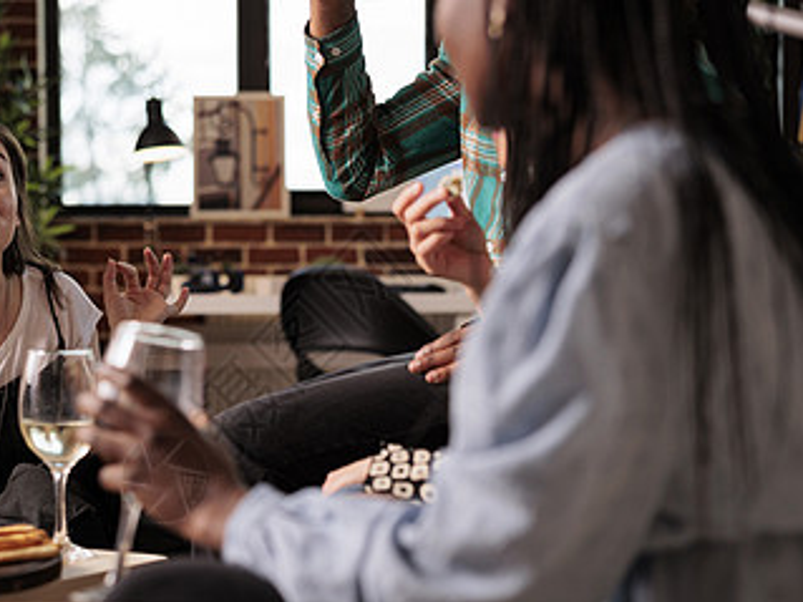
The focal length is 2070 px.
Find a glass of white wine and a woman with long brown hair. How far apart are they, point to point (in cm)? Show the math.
Glass of white wine: pixel (174, 384), depth ≈ 176.0 cm
Woman with long brown hair: pixel (13, 316), depth ≈ 319.5 cm
Offset in the image plane ≈ 32.8 cm
Depth offset = 319.5 − 176.0 = 143.5 cm
Total distance = √(offset in the image plane² + depth offset²) = √(32.8² + 143.5²) = 147.2 cm
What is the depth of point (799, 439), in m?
1.56
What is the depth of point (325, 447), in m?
2.75
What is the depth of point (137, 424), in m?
1.73
